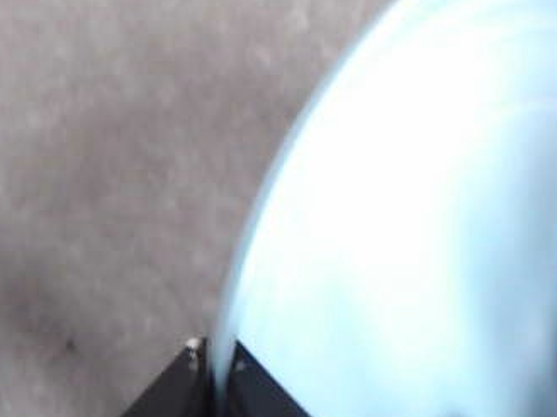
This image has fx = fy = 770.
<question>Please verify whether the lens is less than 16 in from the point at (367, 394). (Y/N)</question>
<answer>Y</answer>
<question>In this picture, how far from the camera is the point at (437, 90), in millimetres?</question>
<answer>~167 mm</answer>
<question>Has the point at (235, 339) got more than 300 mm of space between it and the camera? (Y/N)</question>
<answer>N</answer>
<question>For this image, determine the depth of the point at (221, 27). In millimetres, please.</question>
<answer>~411 mm</answer>
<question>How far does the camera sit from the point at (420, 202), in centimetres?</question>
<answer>~17 cm</answer>
